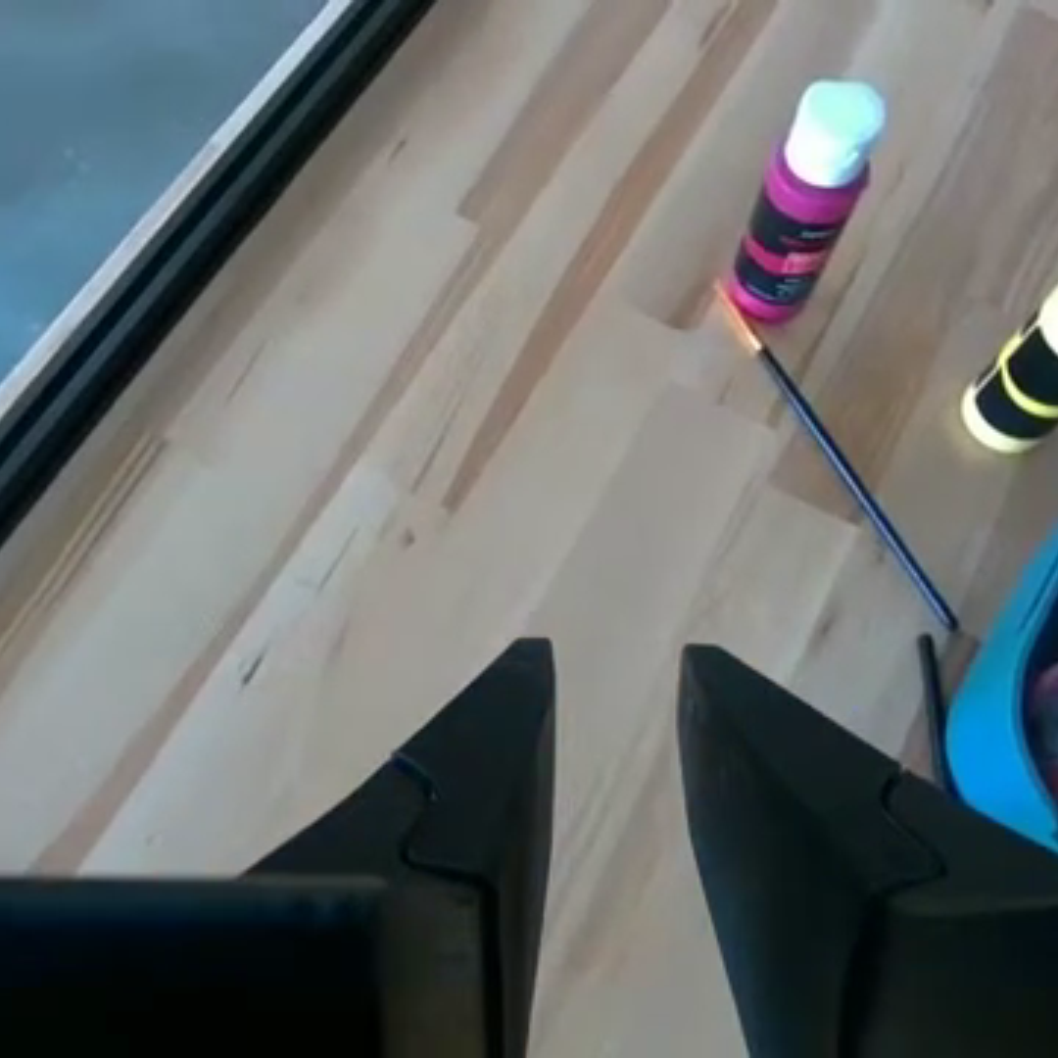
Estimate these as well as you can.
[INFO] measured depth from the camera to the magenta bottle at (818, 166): 12 in
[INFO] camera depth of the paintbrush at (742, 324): 15 in
